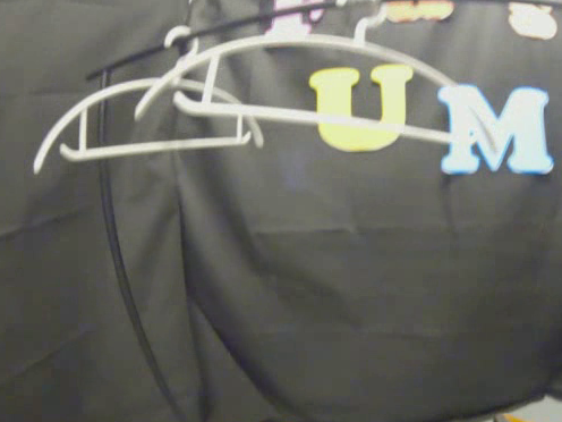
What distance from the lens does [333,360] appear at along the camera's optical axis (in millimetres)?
1137

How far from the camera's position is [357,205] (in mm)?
1132

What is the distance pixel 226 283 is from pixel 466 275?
0.82 metres

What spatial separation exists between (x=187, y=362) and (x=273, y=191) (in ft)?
2.40

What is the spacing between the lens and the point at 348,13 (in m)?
1.18

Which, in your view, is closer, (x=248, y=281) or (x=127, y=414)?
(x=127, y=414)

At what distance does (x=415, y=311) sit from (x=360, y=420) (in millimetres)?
544

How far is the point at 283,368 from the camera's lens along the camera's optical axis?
1.20 meters

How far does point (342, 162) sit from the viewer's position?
115.8 cm

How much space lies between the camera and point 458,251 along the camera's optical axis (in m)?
1.01

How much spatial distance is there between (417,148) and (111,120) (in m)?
1.04

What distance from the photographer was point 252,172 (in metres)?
1.25

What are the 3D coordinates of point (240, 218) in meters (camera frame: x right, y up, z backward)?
(-0.141, -0.027, -1.254)

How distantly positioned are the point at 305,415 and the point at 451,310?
0.74 metres

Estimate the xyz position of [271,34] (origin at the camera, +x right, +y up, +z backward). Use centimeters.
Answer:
(-9.1, 78.6, -128.7)

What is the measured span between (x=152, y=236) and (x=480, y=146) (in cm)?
112.3

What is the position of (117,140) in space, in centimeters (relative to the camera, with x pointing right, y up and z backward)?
(-58.6, 28.1, -115.0)

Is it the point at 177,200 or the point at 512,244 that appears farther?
the point at 177,200

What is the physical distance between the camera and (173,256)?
4.017 ft

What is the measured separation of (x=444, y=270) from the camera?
1.02m
